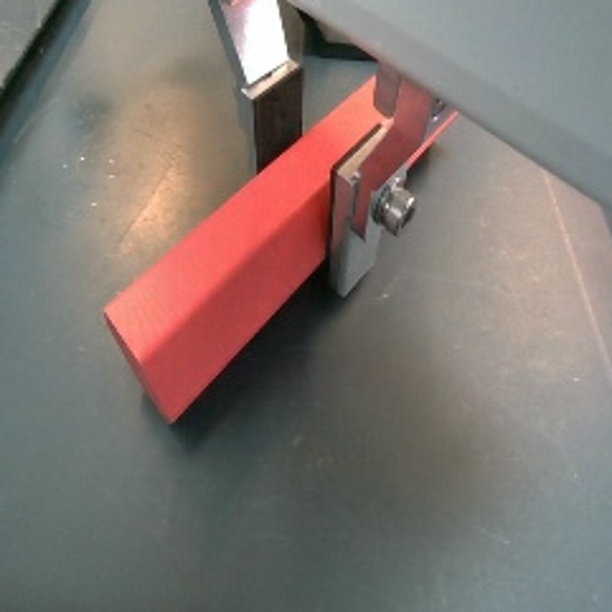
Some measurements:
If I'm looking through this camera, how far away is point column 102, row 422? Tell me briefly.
The camera is 120 millimetres from point column 102, row 422.
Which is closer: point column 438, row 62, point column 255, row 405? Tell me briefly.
It's point column 438, row 62.
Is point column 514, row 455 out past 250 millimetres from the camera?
No.
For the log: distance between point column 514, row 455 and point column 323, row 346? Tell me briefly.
Just about 64 millimetres.
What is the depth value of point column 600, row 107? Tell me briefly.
Depth: 50 millimetres.
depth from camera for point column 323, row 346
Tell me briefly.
Roughly 136 millimetres from the viewpoint.
